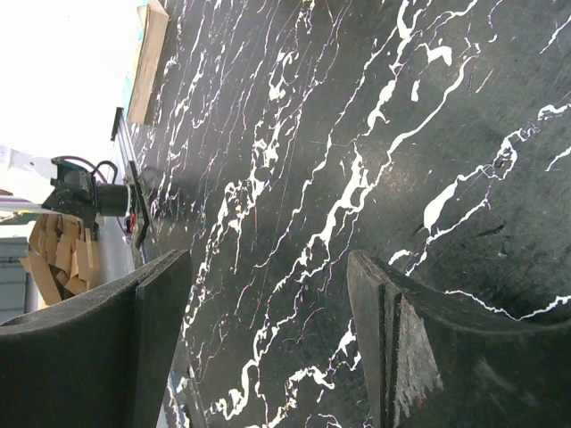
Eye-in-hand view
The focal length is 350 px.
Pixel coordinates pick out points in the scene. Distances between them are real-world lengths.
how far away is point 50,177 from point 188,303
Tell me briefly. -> Roughly 33.0cm in a straight line.
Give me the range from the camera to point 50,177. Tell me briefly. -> Estimated at 55.3cm.
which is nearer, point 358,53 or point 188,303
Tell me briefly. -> Point 358,53.
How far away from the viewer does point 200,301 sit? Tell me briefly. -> I'd say 40.3cm.
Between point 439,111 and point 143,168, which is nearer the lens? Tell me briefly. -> Point 439,111 is in front.
